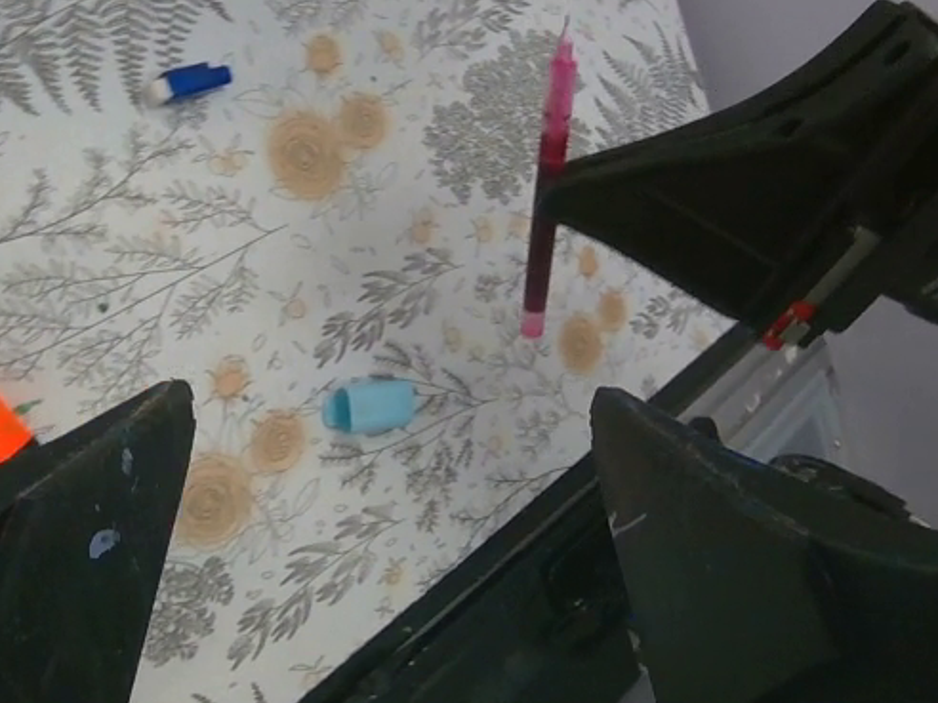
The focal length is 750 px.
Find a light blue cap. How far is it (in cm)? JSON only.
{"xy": [380, 404], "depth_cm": 36.7}
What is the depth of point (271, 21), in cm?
36.8
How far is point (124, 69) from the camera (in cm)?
32.4
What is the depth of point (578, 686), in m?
0.460
